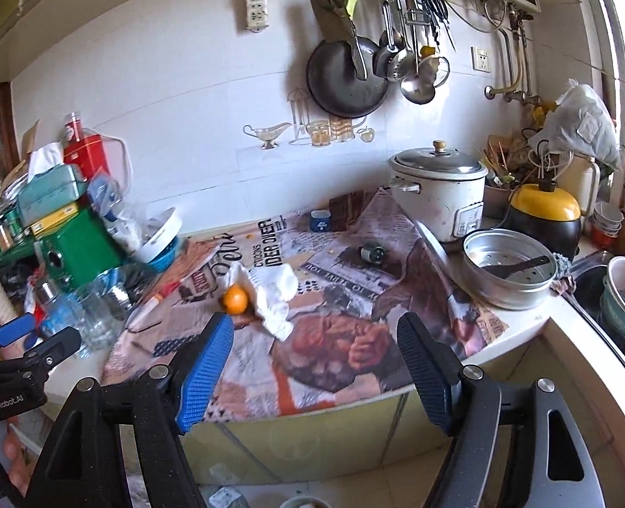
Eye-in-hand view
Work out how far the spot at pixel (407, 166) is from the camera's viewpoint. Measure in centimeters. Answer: roughly 54.8 cm
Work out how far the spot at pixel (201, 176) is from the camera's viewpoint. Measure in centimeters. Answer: roughly 70.3 cm
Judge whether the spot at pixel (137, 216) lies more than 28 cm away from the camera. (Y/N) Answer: Y
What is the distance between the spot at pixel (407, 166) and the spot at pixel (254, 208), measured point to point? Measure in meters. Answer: roughly 0.443 m
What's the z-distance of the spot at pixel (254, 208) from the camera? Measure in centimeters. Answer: roughly 77.5 cm
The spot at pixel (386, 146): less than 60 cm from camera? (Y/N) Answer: N
